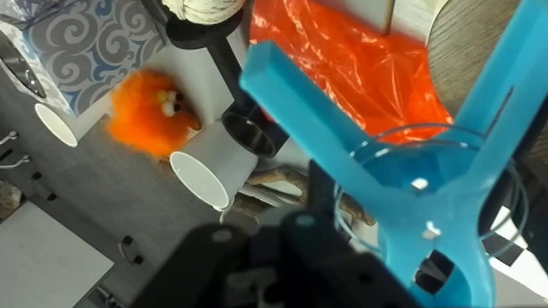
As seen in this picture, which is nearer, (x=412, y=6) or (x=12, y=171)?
(x=412, y=6)

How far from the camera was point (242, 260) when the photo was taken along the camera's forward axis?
0.383ft

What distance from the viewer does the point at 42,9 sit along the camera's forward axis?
0.48 metres

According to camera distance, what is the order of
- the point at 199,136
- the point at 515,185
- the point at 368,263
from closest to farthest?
1. the point at 368,263
2. the point at 515,185
3. the point at 199,136

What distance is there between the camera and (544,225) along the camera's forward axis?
13.8 cm

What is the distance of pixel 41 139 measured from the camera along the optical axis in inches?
186.73

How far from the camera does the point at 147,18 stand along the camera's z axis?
58.3 cm

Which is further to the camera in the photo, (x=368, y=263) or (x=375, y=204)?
(x=375, y=204)

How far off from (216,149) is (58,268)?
512.1 centimetres

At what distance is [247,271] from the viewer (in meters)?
0.12

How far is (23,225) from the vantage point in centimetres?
545.7

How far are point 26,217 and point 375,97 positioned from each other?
18.625 ft

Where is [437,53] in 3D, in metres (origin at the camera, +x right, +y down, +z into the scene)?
(0.111, -0.068, 0.354)

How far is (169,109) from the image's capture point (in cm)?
67.6

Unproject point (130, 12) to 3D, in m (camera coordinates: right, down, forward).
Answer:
(-0.147, -0.147, 0.561)

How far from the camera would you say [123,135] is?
685 mm

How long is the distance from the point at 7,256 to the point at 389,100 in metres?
5.58

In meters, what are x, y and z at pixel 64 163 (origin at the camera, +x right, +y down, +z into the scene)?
(-1.772, 0.076, 4.792)

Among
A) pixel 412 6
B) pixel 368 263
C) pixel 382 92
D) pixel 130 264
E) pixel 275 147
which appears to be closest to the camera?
pixel 368 263

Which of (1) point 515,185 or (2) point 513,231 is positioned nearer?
(1) point 515,185

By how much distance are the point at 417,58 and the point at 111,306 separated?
5378 mm

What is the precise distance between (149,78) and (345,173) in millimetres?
541

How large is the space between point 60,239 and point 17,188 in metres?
0.76
